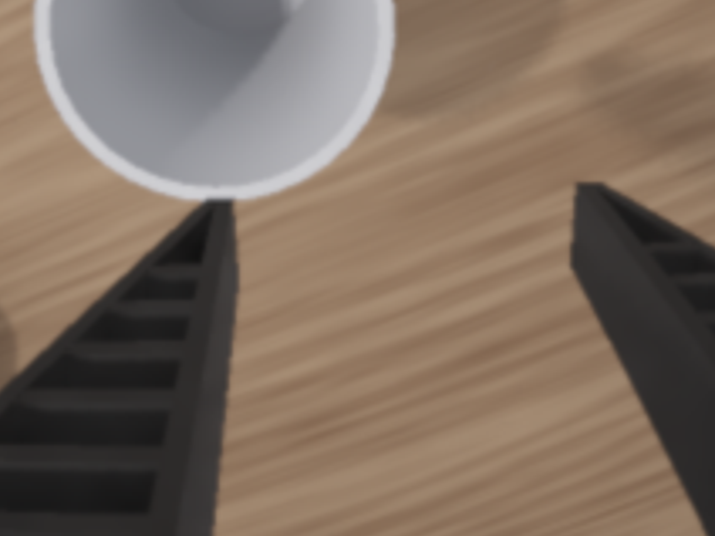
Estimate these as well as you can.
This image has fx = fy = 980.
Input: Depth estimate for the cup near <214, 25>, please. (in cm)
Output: 28.7 centimetres
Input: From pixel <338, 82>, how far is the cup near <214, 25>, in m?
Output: 0.084 metres
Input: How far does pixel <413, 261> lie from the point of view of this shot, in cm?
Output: 33.2 centimetres
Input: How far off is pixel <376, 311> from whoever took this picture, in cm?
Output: 34.0 centimetres
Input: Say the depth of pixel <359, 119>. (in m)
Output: 0.202 metres
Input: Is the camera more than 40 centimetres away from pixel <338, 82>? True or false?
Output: False
